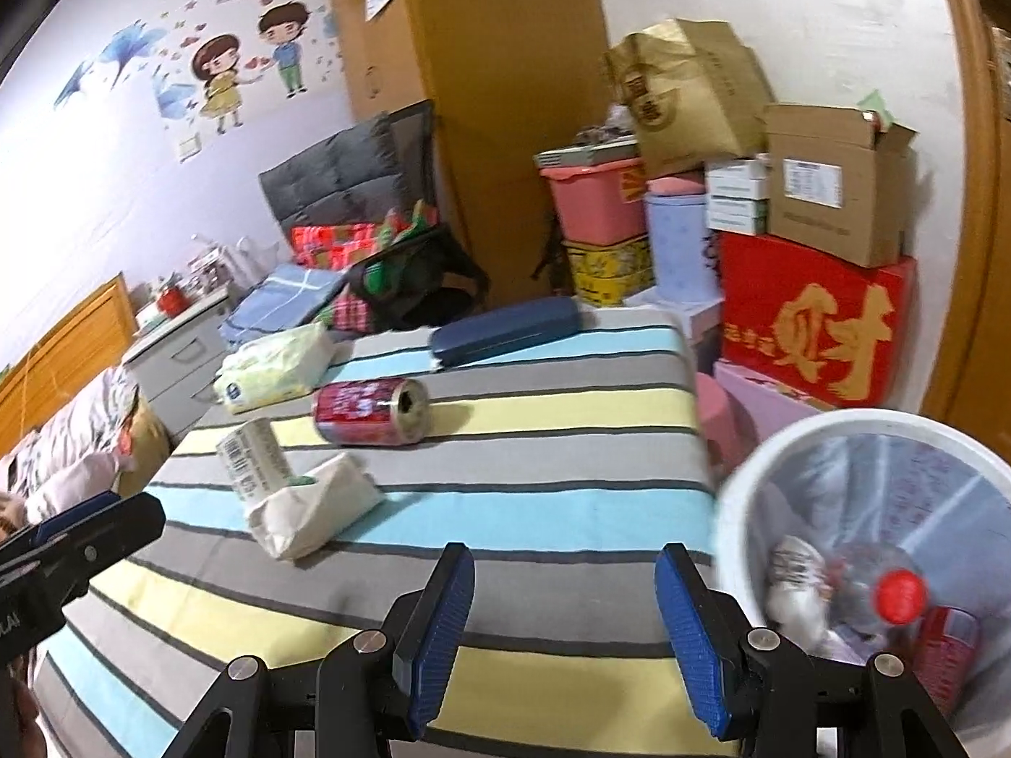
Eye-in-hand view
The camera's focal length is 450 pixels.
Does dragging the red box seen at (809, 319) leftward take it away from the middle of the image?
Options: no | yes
no
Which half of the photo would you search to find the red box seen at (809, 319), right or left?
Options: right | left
right
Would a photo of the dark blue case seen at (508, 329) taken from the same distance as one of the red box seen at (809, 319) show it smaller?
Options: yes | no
yes
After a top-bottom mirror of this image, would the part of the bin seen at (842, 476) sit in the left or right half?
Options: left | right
right
